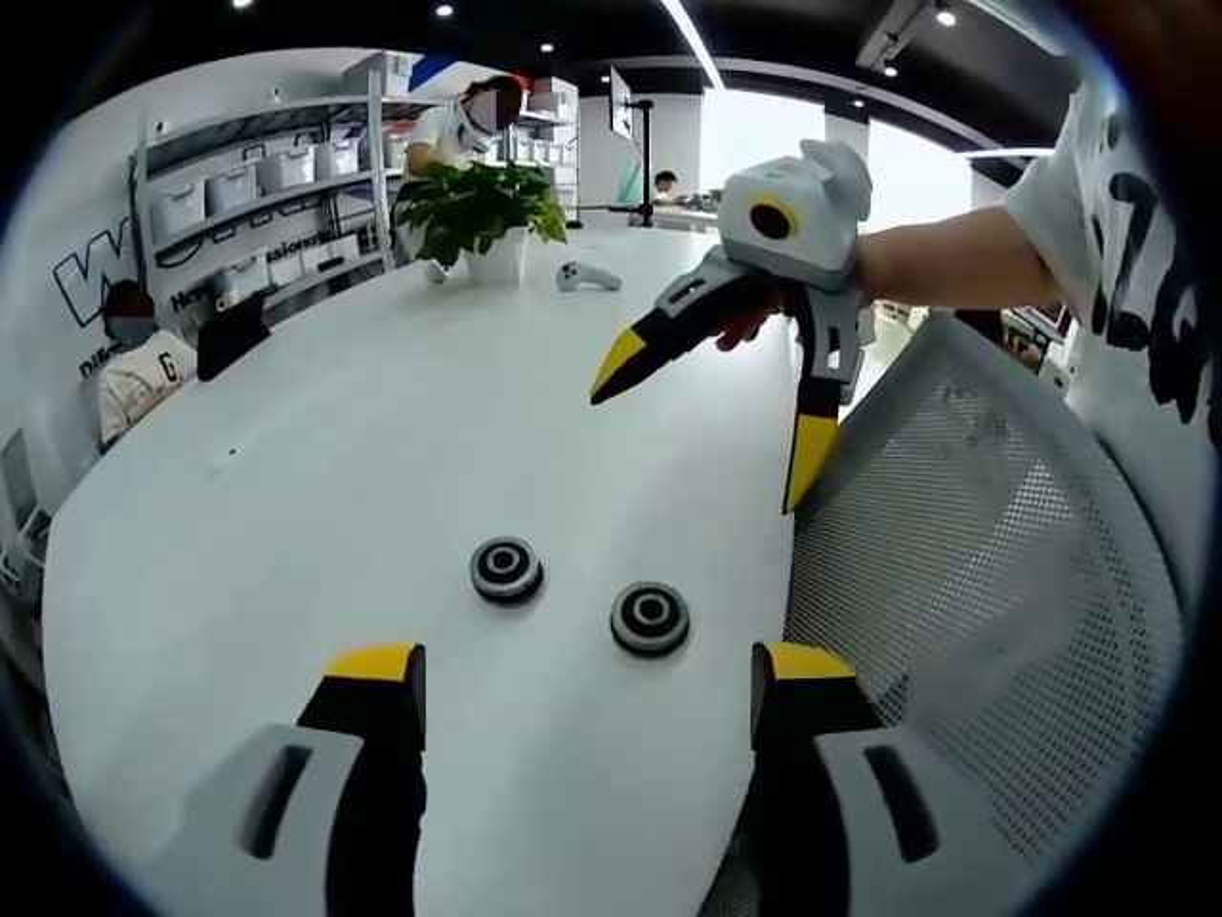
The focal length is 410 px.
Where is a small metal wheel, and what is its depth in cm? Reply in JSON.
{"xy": [652, 621], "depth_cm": 19.8}
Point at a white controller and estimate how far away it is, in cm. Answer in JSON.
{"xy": [575, 272], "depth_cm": 71.7}
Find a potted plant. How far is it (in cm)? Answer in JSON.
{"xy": [482, 211], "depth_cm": 64.0}
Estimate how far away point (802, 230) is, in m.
0.159
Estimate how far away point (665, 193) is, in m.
3.906
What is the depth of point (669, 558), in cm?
25.6
